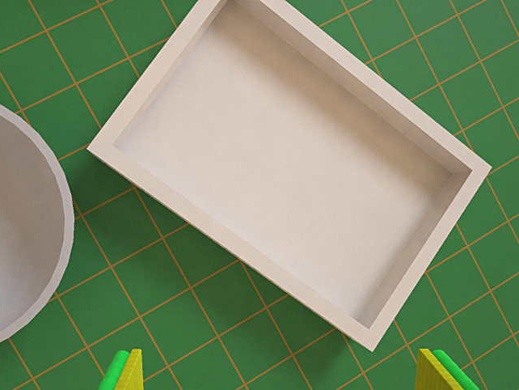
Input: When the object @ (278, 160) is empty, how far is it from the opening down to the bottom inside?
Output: 1.2 cm.
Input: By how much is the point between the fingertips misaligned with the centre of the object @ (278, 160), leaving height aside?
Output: 6.6 cm.
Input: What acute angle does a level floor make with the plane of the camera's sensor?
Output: 13 deg.
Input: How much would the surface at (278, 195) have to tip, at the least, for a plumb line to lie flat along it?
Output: 90 deg.
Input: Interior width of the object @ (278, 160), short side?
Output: 7.6 cm.
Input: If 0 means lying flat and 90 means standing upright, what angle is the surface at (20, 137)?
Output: 66 deg.
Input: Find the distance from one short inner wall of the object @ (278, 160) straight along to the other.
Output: 11.8 cm.
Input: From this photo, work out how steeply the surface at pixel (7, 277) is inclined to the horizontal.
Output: 30 deg.
